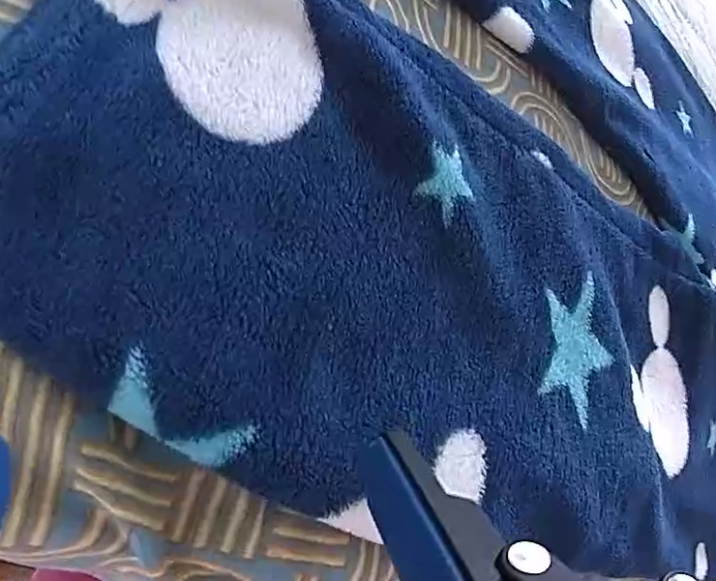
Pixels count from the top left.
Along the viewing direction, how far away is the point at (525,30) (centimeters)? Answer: 27
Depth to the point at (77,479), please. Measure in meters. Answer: 0.12
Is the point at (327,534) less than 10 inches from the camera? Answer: yes
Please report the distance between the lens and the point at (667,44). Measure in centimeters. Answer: 42
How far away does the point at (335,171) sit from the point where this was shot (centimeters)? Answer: 17
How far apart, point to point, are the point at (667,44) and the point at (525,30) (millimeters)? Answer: 247
